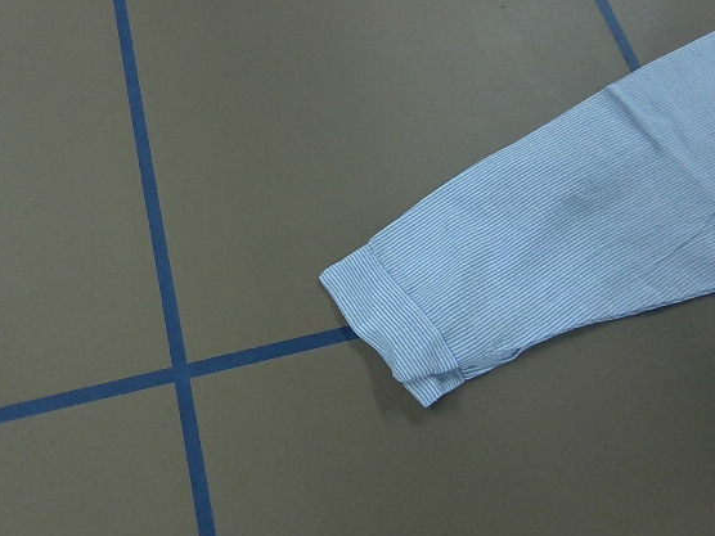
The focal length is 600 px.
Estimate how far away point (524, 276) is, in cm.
42.4
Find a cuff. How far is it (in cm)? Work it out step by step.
Location: (376, 306)
Opposite edges: (340, 262), (446, 392)
Apparent span = √((446 − 340)² + (392 − 262)²) = 168 px
Physical span ≈ 11.2 cm
Depth = focal length × physical span ÷ apparent span = 600 × 11.2 ÷ 168 = 40.0 cm
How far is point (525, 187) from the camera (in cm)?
44.3
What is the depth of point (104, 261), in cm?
42.2
